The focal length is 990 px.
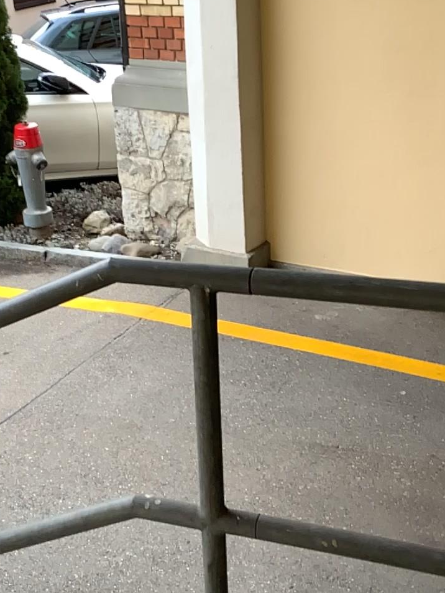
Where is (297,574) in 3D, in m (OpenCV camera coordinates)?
(0.27, 1.01, 3.64)

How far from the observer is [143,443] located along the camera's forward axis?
4571mm

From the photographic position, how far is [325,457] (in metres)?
4.39

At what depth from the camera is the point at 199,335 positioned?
1.55 meters

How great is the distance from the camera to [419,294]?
135 centimetres

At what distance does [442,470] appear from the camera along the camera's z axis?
13.8 feet

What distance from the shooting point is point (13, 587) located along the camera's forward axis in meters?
3.55

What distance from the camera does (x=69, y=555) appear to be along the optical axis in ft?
12.4

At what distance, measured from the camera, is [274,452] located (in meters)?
4.46

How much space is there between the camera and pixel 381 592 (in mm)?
3502
